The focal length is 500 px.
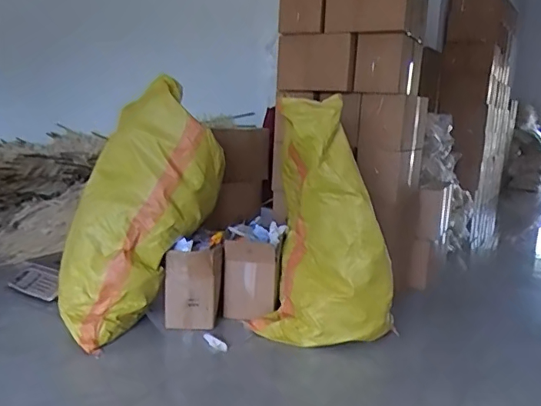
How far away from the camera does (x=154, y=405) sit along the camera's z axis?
149.6 centimetres

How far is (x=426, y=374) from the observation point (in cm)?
153.1

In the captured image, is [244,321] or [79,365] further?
[244,321]

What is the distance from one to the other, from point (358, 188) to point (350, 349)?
55.9 cm

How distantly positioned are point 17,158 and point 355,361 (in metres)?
2.018

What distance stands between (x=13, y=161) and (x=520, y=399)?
247.8 cm

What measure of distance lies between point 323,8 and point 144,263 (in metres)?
1.055

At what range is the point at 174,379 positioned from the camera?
62.98 inches

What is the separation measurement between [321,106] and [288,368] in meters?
0.829

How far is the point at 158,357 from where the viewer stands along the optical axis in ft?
5.552

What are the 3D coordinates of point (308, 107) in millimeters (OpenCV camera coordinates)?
(112, -281, 1476)

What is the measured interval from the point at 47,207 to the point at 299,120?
1.594m

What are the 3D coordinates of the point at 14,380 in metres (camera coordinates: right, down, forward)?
(-0.751, 0.520, 1.482)

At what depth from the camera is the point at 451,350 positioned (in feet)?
5.527

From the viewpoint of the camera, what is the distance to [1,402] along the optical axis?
1.398 metres

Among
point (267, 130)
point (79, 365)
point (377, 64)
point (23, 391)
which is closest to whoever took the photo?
point (23, 391)

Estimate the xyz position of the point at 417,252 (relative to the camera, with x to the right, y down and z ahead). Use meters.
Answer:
(0.647, 0.218, 2.195)

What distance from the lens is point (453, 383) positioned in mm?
1484

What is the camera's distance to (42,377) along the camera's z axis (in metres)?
1.521

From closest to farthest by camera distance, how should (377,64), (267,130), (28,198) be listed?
(377,64), (267,130), (28,198)

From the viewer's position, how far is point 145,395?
5.037 feet

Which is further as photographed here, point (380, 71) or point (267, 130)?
point (267, 130)

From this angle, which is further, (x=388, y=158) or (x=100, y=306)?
(x=388, y=158)
